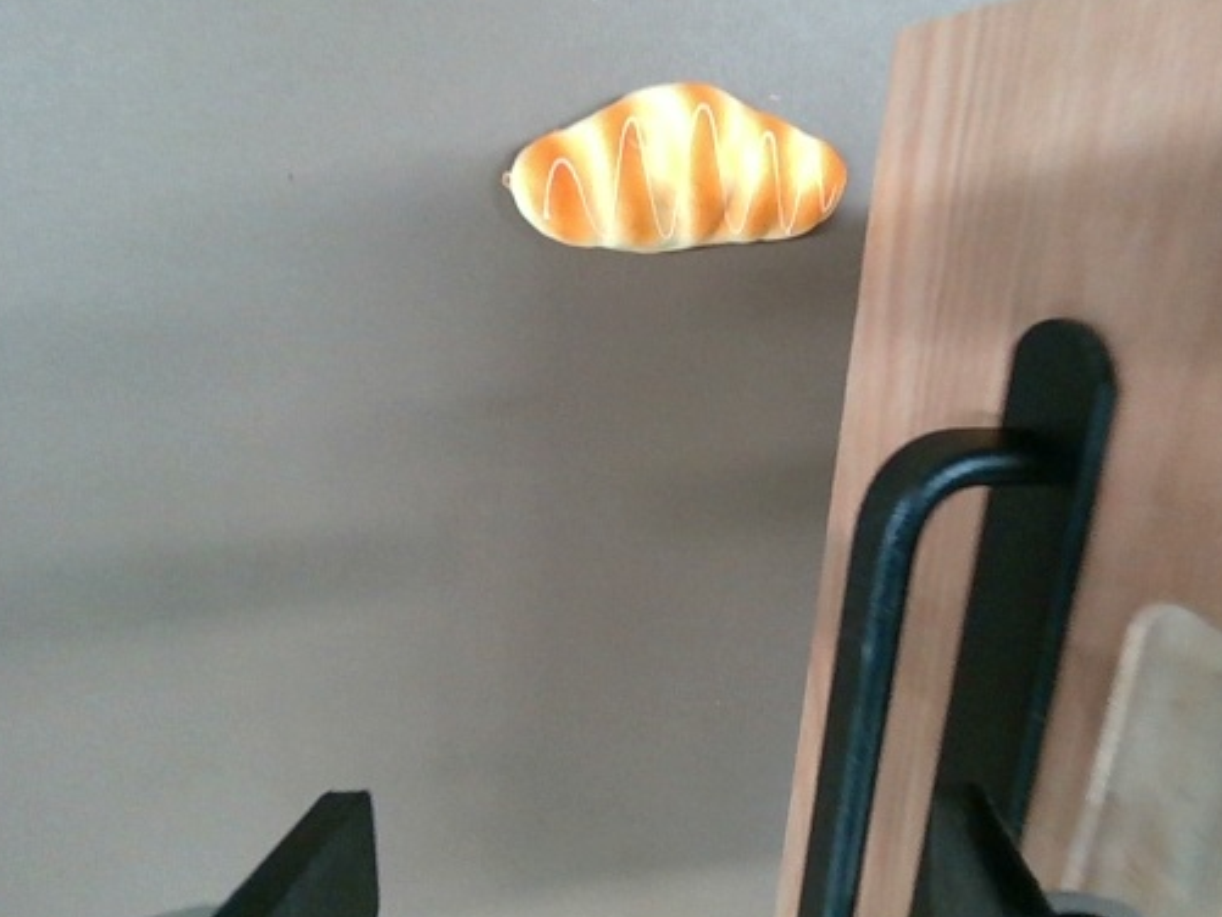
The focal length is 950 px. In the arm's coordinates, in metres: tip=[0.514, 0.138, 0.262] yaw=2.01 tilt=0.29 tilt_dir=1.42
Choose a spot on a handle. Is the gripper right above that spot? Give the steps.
Handle: at (964, 467)
Going straight down, the gripper lands at: (535, 387)
Gap right in the picture: about 0.056 m
Gap up in the picture: about 0.049 m (measured in the arm's xy plane; from this camera angle, the point appears below the landing spot)
Picture right, in the arm's axes = (cos(yaw), sin(yaw)) = (cos(2.01), sin(2.01)) = (-0.425, 0.905)
Picture up, in the arm's axes = (-sin(yaw), cos(yaw)) = (-0.905, -0.425)
Move = gap right * picture right + gap up * picture up = 0.056 * (-0.425, 0.905) + 0.049 * (-0.905, -0.425) = (-0.068, 0.030) m
New position = tip + move = (0.514, 0.138) + (-0.068, 0.030) = (0.446, 0.168) m
Length of the move = sqrt((-0.068)^2 + 0.030^2) = 0.074 m
Lined up (within 0.02 m)? 0.074 >= 0.02, so no
